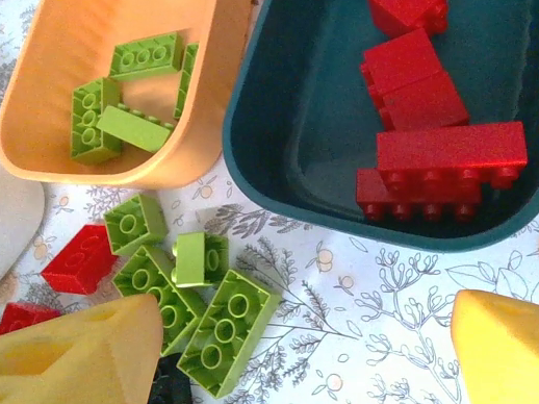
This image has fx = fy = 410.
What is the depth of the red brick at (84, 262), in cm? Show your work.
Real size ≈ 3.7 cm
Endpoints: (65, 245), (102, 279)
Apparent size = √((102 − 65)² + (279 − 245)²) = 50 px
Distance from the camera = focal length × real size / apparent size = 410 × 3.7 / 50 = 30.3 cm
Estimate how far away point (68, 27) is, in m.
0.331
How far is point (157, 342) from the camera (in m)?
0.092
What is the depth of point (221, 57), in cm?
27.1
